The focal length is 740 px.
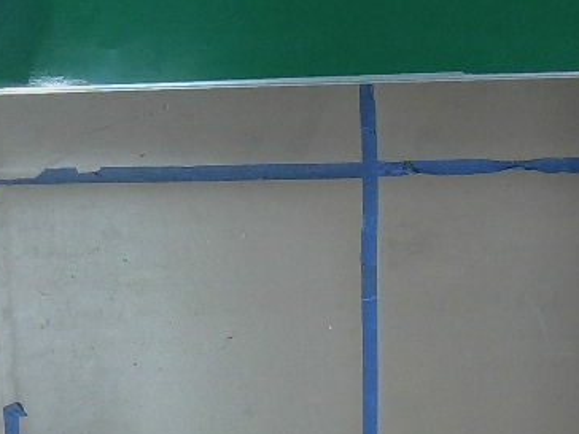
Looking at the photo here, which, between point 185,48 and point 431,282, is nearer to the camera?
point 185,48

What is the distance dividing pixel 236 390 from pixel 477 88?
0.255 m

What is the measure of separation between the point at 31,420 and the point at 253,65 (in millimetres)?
292

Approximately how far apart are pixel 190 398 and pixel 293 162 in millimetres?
175

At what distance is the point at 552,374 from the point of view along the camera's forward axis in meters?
0.480

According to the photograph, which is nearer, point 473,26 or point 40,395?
point 473,26

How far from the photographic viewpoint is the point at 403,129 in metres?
0.476

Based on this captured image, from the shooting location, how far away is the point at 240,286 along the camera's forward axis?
0.490 m

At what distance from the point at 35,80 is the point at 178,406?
22.9 centimetres

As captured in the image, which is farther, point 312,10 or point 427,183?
point 427,183

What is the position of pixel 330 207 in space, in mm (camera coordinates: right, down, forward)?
(27, -6, 483)

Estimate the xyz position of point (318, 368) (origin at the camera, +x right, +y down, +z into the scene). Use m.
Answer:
(0.020, 0.102, 0.491)

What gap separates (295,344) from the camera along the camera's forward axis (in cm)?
49.1

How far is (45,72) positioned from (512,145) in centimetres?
28.4

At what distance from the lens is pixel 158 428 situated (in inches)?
19.73

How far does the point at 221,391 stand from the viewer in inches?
19.54

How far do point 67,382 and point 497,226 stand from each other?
308 mm

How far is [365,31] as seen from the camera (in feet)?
1.311

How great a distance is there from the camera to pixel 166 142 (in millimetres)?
487

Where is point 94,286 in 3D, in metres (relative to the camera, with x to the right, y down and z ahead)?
(-0.131, 0.047, 0.497)

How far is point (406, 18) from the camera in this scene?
39.8cm
